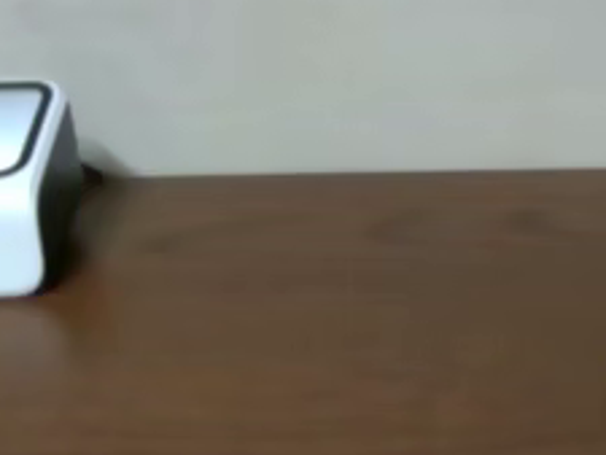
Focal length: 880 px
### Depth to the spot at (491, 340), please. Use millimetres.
427 mm

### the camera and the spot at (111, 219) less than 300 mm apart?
No

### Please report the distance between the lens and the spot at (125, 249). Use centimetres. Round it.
54 cm

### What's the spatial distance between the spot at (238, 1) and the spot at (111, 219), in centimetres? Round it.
16 cm

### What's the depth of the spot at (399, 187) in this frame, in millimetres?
598 mm

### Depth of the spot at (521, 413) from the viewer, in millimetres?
374 mm

